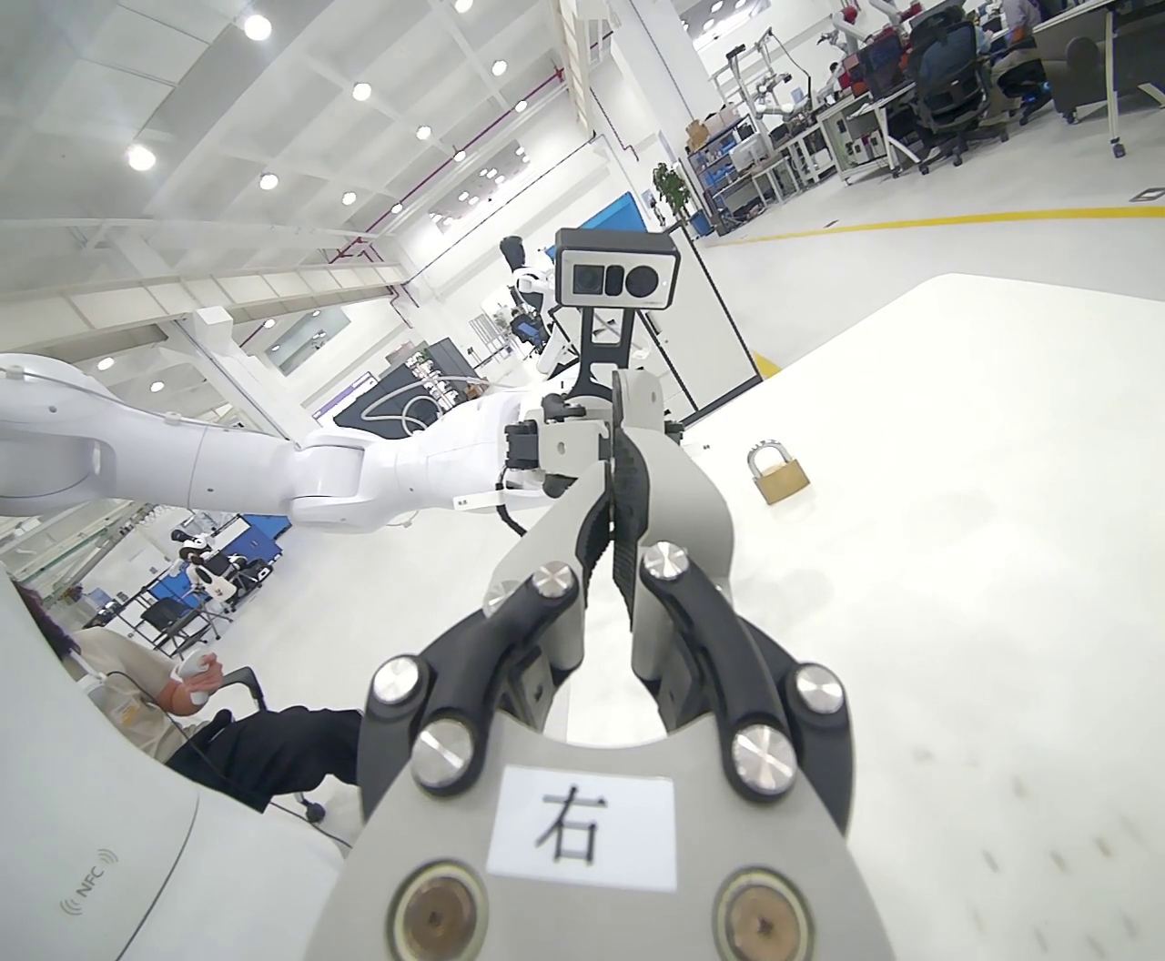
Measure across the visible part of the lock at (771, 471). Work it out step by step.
Real size ≈ 4.3 cm
Endpoints: (754, 482), (794, 457)
Apparent size = √((794 - 754)² + (482 - 457)²) = 47 px
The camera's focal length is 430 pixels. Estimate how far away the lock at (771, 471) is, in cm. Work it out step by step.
Distance = focal length × real size / apparent size = 430 × 4.3 / 47 = 39.3 cm
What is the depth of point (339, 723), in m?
1.080
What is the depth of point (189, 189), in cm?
348.7
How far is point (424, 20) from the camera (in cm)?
357.6
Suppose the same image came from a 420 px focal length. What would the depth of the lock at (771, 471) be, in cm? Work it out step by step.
Distance = focal length × real size / apparent size = 420 × 4.3 / 47 = 38.4 cm
